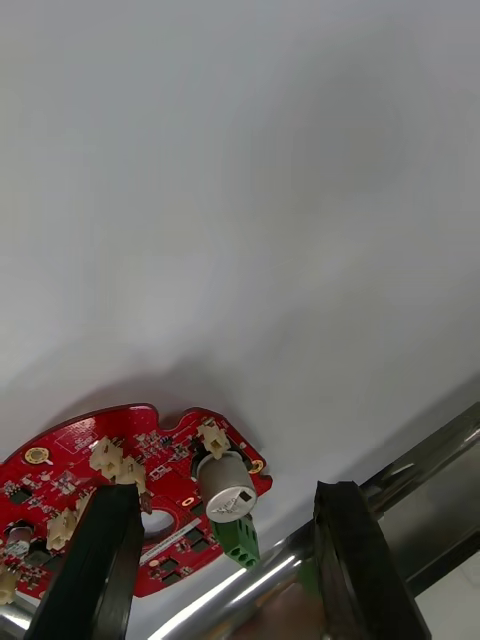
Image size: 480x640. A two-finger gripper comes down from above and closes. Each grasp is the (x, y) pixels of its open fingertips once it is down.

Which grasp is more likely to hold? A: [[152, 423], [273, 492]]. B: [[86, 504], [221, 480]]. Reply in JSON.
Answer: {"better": "A", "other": "finger_hits_object"}

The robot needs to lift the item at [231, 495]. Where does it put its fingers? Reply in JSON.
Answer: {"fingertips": [[163, 462], [276, 461]]}

